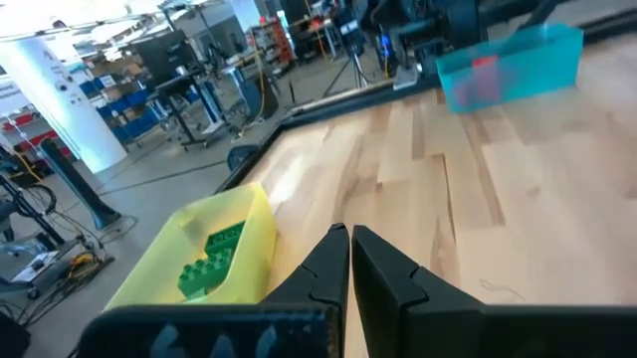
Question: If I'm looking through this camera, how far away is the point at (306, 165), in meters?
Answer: around 0.559 meters

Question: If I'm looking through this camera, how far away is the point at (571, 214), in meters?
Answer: around 0.261 meters

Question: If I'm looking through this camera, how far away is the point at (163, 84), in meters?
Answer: around 4.123 meters

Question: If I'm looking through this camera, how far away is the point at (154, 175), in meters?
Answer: around 4.238 meters

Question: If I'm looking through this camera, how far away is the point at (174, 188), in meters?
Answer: around 3.543 meters

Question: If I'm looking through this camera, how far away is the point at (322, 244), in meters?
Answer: around 0.088 meters

